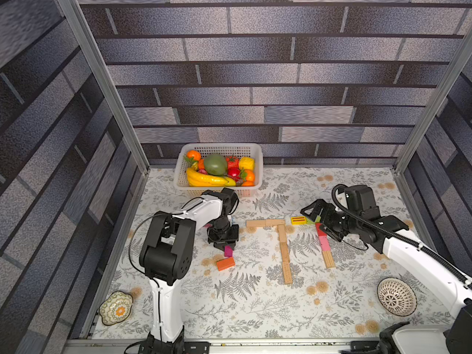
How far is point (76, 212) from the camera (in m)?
0.809
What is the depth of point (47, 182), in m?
0.694
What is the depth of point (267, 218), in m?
1.054
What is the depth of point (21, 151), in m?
0.618
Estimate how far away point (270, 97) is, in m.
1.017
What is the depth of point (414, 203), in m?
1.167
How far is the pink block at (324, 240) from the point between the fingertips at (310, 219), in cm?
19.6
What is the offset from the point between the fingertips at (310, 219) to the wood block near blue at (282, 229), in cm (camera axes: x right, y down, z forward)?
-7.4, 5.9, 18.4
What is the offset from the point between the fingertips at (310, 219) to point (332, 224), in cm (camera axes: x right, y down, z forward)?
4.0, 0.3, -10.3
